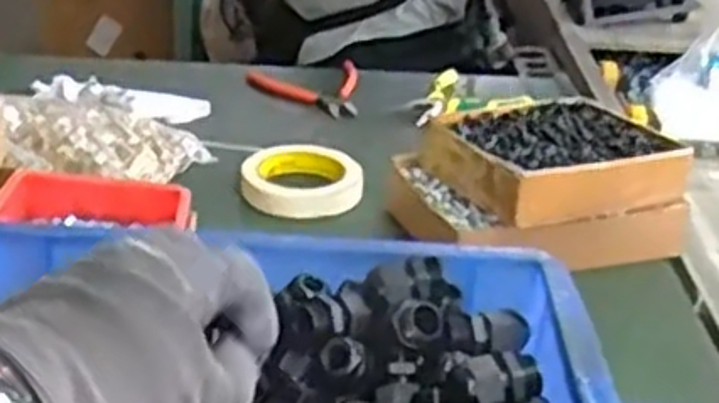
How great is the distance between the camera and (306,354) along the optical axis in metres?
0.50

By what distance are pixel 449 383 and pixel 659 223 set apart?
481 mm

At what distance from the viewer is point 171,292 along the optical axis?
390 millimetres

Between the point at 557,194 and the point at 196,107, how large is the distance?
1.452 ft

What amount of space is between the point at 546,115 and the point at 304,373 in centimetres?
51.0

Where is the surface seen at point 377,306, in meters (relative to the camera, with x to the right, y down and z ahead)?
(0.008, 0.049, 0.515)

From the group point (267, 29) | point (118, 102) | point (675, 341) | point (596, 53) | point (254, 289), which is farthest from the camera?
point (267, 29)

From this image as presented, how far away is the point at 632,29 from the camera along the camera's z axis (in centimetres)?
154.2

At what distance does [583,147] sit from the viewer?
886mm

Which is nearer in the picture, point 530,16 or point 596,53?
point 596,53

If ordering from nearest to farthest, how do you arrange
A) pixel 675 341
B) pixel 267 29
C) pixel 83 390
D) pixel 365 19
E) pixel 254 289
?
pixel 83 390
pixel 254 289
pixel 675 341
pixel 365 19
pixel 267 29

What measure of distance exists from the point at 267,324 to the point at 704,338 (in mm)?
450

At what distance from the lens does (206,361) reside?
0.40 metres

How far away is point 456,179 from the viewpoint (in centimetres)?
88.7

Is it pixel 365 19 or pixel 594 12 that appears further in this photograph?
pixel 365 19

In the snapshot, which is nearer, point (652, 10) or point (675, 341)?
point (675, 341)

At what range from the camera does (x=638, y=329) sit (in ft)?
2.56

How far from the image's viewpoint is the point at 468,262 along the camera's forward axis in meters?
0.54

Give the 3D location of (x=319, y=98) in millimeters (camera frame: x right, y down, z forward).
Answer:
(-42, -110, 1161)

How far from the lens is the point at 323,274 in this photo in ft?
1.73

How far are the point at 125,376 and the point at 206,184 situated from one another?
62.7 cm

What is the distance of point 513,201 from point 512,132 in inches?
4.39

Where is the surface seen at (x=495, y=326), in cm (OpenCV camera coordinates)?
(6.0, 5.6, 49.0)
